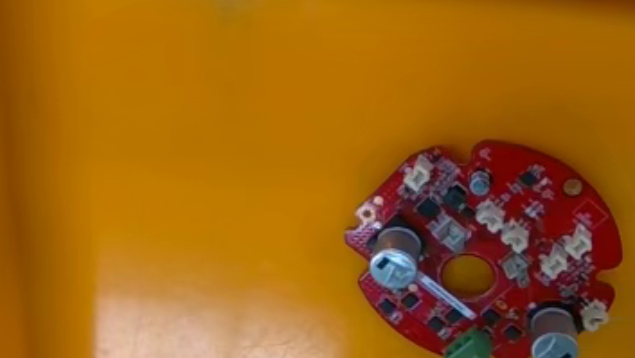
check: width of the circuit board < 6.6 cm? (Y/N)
N

